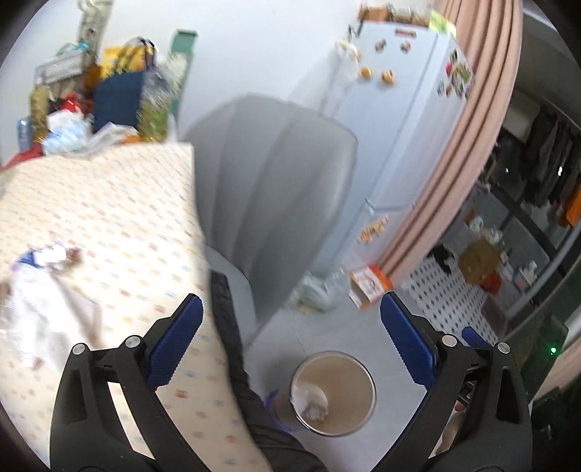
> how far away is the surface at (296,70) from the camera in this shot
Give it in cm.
Maybe 86 cm.
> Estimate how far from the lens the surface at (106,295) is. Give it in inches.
7 in.
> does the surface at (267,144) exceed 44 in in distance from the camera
no
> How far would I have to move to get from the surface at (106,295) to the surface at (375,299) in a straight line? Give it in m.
Somewhere around 1.28 m.
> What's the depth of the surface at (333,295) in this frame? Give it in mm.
Its depth is about 979 mm.
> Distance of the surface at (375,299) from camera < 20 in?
no
